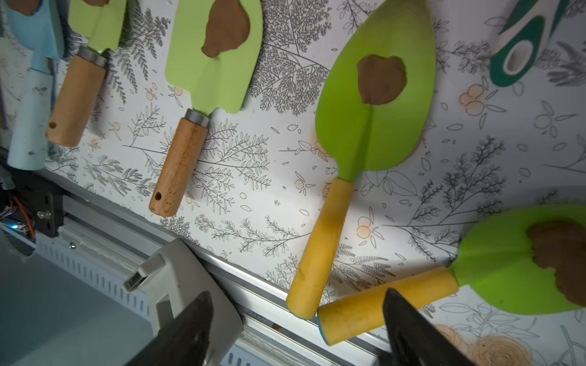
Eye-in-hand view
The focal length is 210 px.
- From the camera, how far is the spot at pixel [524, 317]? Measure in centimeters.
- 14.6 centimeters
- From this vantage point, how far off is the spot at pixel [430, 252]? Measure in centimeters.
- 15.4 centimeters
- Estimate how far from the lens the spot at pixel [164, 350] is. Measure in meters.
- 0.063 meters
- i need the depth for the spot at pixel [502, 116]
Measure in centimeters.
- 12.7 centimeters
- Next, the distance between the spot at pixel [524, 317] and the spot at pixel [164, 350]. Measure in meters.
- 0.224 meters
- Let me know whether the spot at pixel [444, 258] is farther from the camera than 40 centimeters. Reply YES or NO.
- NO
